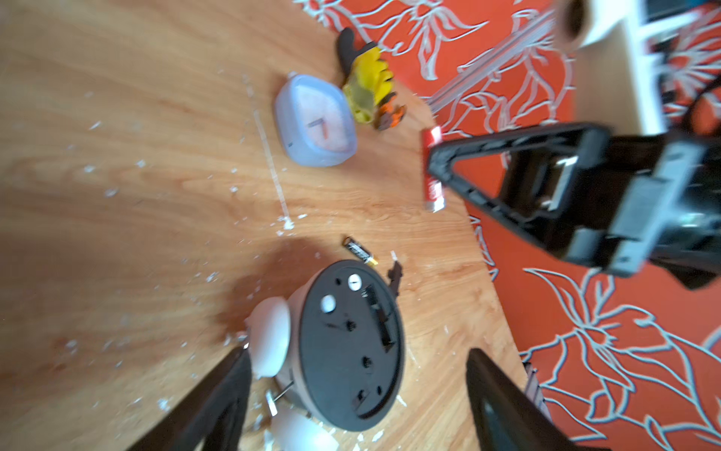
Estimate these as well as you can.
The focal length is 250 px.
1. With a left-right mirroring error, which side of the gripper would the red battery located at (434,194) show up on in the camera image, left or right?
left
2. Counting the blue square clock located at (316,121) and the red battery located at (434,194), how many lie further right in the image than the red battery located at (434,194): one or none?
none
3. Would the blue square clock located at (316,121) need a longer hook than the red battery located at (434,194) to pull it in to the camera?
yes
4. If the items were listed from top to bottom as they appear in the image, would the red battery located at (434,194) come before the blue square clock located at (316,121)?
no
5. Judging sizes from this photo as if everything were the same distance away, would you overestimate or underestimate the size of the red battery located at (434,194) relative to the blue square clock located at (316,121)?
overestimate
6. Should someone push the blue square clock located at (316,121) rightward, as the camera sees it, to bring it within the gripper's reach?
yes
